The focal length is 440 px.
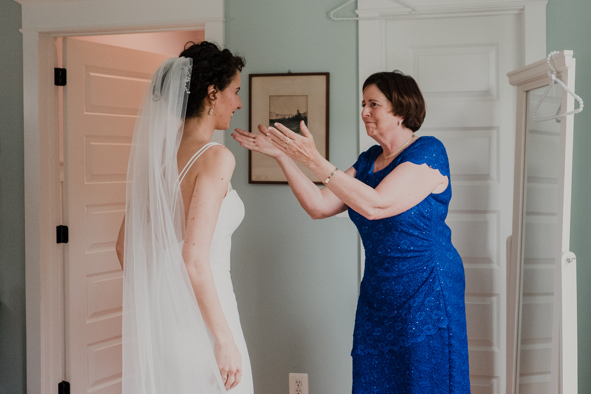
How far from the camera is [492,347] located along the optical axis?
7.37ft

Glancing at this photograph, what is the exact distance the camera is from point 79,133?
264cm

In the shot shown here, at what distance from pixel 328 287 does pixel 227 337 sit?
110 cm

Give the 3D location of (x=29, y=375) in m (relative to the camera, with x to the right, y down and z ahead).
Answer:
(-1.52, 1.02, 2.52)

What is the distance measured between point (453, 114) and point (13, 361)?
2.81 metres

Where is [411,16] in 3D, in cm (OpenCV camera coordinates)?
(58, -90, 219)

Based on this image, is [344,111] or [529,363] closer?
[529,363]

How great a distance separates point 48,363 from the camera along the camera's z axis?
2543 millimetres

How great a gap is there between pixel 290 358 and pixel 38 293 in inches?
58.1

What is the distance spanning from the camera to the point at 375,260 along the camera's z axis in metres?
1.65

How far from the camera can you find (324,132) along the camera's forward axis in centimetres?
225

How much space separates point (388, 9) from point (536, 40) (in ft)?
2.36

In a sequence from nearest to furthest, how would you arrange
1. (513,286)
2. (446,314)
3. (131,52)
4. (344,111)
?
(446,314), (513,286), (344,111), (131,52)

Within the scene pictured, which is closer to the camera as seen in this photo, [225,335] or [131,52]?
[225,335]

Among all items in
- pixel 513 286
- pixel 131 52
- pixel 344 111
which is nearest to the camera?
pixel 513 286

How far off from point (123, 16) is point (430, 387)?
90.4 inches

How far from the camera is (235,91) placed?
1.45 m

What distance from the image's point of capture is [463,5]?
2.14 metres

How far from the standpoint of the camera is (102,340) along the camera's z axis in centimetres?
278

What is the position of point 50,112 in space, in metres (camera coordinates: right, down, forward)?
(-1.40, -0.49, 2.52)

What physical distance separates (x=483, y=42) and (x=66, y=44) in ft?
7.54

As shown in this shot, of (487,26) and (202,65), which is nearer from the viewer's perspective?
(202,65)

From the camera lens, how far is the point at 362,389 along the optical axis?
1.66 m
